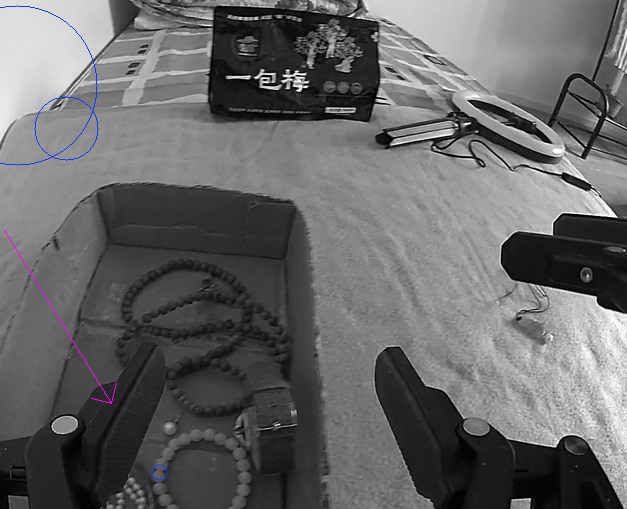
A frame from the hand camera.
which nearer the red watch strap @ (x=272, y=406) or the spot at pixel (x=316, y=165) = the red watch strap @ (x=272, y=406)
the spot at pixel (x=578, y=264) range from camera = 4.3 inches
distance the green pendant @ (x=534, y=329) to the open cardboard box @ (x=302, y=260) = 9.3 inches
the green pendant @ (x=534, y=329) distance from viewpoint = 12.1 inches
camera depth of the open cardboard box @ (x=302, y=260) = 9.8 inches
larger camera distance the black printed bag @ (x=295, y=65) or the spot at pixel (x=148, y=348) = the black printed bag @ (x=295, y=65)
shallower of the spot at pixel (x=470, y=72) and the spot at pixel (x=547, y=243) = the spot at pixel (x=547, y=243)
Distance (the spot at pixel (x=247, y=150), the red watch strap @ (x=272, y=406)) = 13.0 inches
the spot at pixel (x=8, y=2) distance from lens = 11.9 inches
